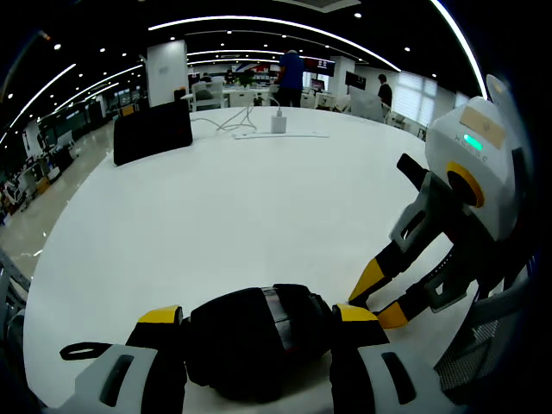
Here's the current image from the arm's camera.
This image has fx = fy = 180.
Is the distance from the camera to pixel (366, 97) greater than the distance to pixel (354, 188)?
yes
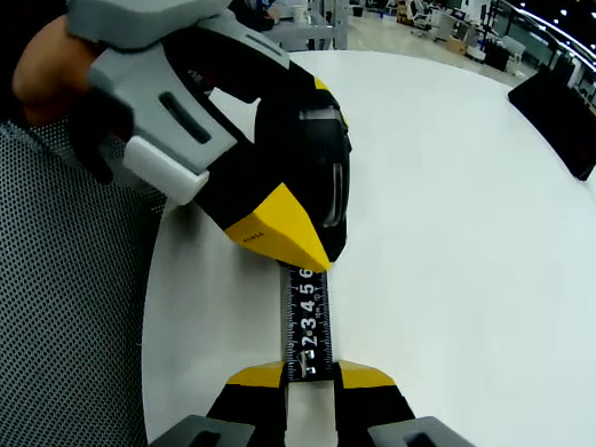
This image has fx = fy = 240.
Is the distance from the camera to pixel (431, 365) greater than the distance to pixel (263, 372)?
yes
